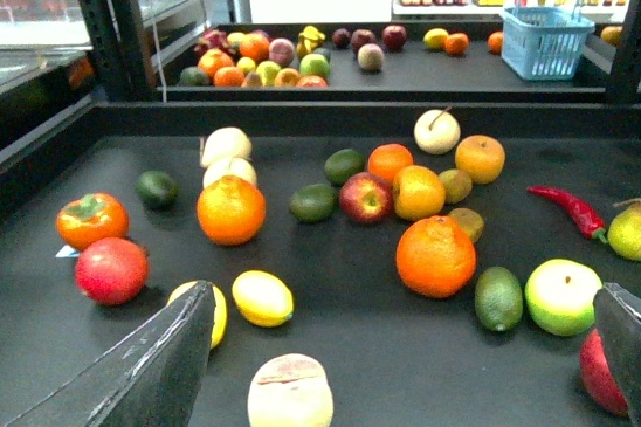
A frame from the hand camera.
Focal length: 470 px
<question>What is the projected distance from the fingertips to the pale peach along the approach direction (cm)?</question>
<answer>19.2</answer>
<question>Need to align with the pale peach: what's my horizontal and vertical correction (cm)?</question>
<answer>left: 7.2; down: 28.8</answer>
